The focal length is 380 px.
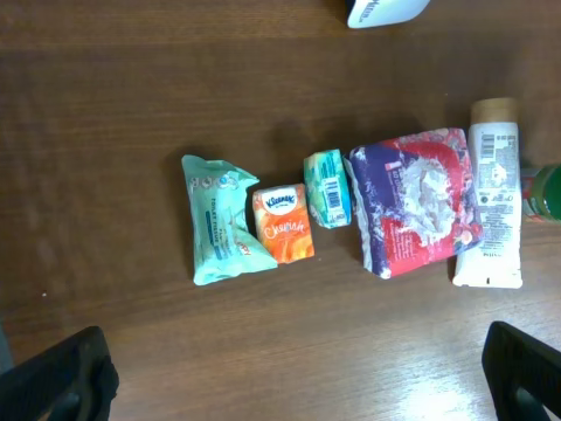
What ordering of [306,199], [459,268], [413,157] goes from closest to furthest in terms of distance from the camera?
[413,157] → [306,199] → [459,268]

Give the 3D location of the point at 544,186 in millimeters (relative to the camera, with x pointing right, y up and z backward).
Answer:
(281, 26, -387)

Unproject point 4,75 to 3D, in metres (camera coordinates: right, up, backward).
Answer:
(-0.260, 0.127, -0.368)

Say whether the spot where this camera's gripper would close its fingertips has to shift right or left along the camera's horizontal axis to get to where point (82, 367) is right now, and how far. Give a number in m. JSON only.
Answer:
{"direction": "left", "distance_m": 0.048}

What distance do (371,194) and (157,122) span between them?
0.226 metres

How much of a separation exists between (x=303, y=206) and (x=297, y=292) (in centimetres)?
9.8

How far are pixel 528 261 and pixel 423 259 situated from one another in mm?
185

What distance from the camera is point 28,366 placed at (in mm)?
74

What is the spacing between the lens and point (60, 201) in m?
0.377

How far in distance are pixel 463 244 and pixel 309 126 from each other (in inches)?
8.07

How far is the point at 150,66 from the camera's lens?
1.269ft

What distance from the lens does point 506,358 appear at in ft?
0.272

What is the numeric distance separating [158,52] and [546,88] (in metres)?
0.462

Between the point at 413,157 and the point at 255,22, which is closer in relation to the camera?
the point at 413,157

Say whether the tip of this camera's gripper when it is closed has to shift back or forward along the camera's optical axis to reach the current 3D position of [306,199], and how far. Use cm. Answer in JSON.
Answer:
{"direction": "forward", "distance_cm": 30.4}

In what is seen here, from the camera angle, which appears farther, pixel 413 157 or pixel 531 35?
pixel 531 35

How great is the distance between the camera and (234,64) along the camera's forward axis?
0.399 metres

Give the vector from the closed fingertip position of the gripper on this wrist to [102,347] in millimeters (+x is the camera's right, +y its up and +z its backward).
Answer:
(-48, 0, -1)

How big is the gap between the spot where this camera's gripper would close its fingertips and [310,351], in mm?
347

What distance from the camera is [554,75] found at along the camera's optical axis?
18.00 inches

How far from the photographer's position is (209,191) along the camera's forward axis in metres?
0.354

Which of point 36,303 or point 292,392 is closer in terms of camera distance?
point 36,303

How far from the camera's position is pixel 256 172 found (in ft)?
1.329

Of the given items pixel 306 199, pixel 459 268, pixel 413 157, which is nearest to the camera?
pixel 413 157

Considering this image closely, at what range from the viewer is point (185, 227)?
1.296 ft

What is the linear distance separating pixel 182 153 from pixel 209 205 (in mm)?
74

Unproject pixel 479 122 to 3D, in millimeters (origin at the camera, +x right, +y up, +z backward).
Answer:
(221, 98, -408)
